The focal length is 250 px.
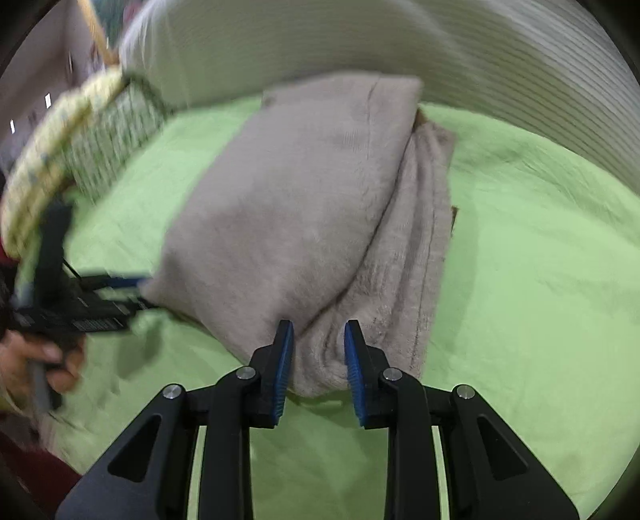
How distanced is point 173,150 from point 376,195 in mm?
422

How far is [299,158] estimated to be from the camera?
0.164 m

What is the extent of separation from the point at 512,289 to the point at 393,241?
9.3cm

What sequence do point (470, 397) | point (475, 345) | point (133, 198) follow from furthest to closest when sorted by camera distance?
point (133, 198) > point (475, 345) > point (470, 397)

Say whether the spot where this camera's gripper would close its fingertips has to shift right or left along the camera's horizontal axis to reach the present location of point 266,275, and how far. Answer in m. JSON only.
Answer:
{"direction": "left", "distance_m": 0.029}

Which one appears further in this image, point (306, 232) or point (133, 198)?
point (133, 198)

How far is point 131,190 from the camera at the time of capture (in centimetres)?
36.6

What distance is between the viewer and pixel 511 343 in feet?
0.388

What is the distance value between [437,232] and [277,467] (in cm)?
19.1

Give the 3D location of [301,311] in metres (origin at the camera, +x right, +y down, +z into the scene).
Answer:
(-0.008, 0.024, 0.131)

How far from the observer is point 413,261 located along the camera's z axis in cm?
14.2

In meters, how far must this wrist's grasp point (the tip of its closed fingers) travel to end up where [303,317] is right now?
0.013

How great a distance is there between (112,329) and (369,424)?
0.640 ft

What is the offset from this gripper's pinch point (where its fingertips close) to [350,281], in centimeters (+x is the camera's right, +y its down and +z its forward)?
(1.8, -2.9, 1.2)

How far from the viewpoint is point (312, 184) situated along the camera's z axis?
0.499 ft

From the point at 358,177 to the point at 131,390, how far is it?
27.1cm

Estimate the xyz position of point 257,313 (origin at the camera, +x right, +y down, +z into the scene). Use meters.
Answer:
(-0.033, 0.026, 0.133)

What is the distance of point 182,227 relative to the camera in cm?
15.1

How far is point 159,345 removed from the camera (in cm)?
18.8

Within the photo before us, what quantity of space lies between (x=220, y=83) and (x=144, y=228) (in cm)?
28.0

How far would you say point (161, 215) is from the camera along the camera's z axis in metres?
0.306

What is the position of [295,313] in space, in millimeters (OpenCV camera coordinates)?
(-11, 24, 130)

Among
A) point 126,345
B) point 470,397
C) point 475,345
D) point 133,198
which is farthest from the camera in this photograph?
point 133,198

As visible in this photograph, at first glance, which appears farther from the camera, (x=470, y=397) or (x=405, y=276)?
(x=405, y=276)

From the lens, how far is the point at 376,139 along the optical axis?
6.34 inches

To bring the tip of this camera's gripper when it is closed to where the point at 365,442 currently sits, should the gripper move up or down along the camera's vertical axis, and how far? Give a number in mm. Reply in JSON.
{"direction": "down", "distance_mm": 77}
